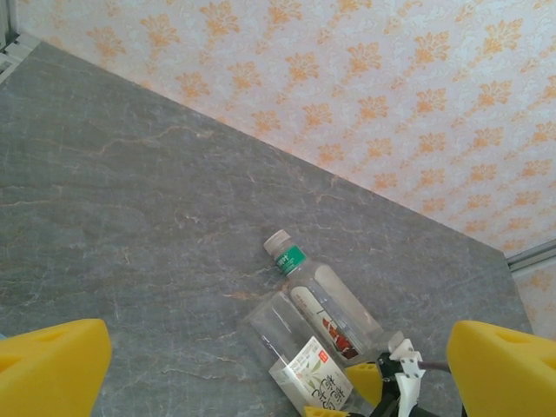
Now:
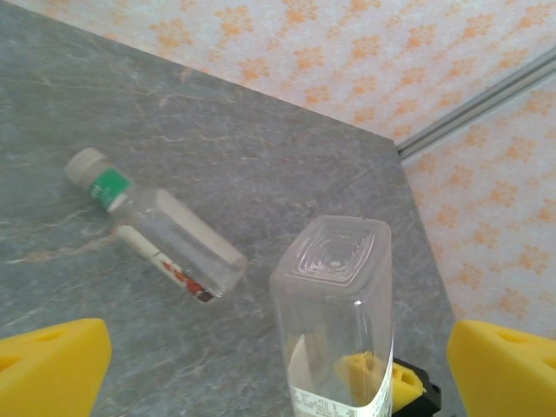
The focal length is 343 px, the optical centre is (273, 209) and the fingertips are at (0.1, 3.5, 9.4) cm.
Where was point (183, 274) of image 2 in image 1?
[337, 331]
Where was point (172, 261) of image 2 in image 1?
[331, 319]
